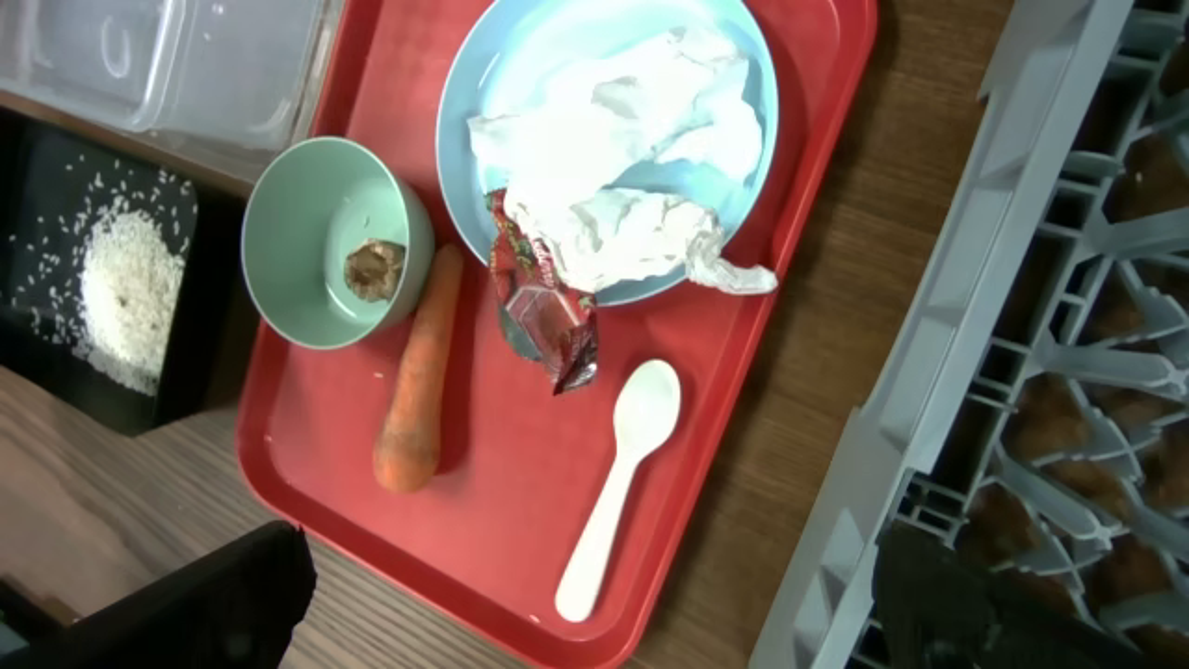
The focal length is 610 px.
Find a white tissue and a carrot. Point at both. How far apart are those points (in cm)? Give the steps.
White tissue: at (641, 104), depth ≈ 28.5 cm
Carrot: at (411, 437), depth ≈ 33.8 cm
Gap in the image plane ≈ 20.8 cm
Depth gap = 33.8 − 28.5 = 5.3 cm
Distance = √(gap in the image plane² + depth gap²) = √(20.8² + 5.3²) = 21.5 cm
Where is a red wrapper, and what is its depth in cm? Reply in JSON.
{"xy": [547, 309], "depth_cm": 31.0}
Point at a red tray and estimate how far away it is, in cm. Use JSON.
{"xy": [469, 539], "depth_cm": 36.7}
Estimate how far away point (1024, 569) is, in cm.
25.9
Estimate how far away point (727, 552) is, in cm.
32.0
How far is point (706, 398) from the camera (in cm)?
31.6
